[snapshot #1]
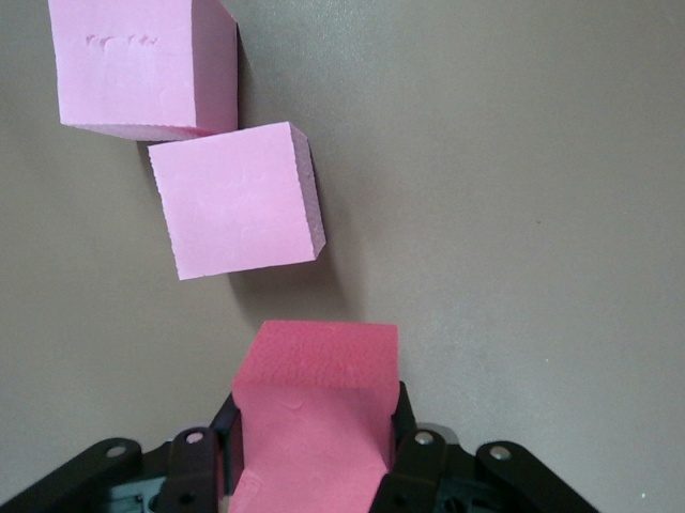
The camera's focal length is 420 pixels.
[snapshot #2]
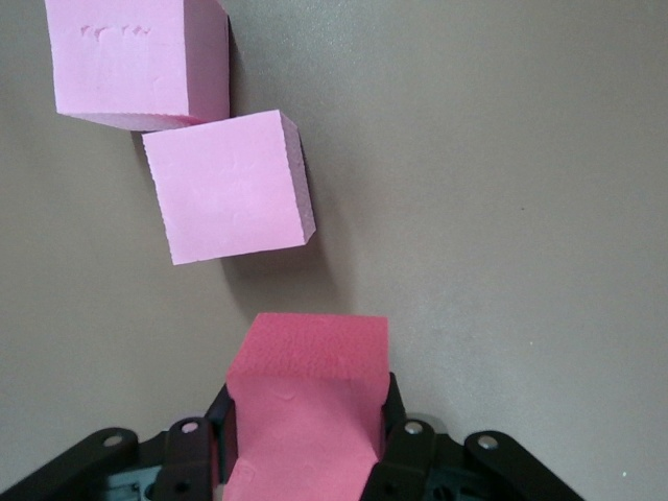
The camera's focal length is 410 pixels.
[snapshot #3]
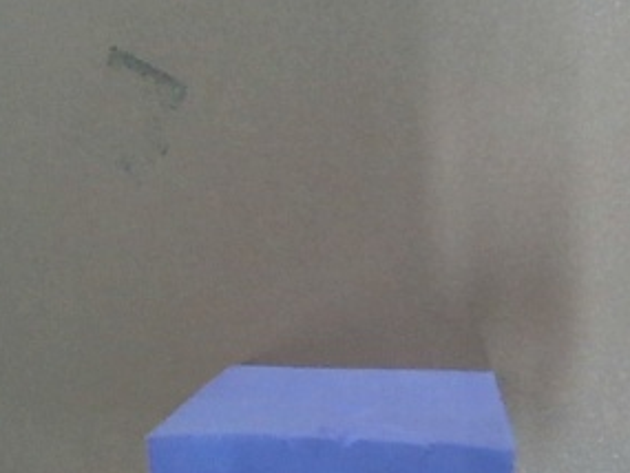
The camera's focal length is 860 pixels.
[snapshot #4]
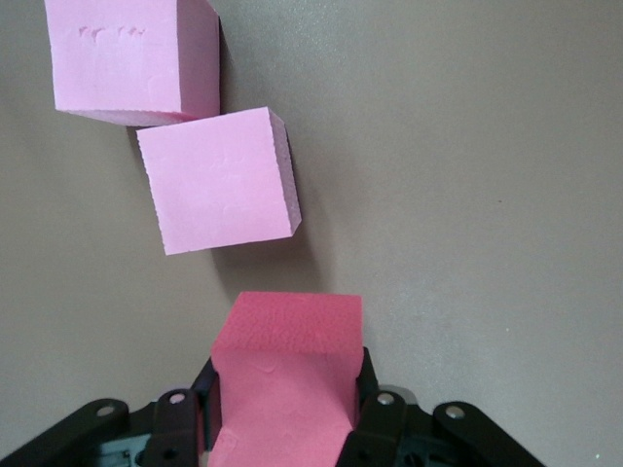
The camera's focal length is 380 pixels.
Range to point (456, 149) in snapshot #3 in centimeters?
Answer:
18.7
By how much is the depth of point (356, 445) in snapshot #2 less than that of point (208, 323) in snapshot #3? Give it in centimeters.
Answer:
6.3
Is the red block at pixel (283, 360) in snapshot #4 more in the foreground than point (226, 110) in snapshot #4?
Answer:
yes
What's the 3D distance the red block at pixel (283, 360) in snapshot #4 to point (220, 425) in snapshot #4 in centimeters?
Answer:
3.6
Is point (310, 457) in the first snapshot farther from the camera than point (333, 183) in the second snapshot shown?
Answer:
no
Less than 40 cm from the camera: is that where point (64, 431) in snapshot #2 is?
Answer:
yes
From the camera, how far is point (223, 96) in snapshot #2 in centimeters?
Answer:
22.1
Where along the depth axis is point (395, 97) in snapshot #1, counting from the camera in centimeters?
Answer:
22.5
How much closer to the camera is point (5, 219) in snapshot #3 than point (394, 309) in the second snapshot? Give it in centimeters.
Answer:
4.2
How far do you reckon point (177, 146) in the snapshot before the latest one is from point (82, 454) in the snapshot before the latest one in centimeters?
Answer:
7.6
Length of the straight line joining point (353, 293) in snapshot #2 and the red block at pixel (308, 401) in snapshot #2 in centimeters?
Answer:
11.8
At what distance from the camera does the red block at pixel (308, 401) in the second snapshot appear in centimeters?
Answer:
13.4
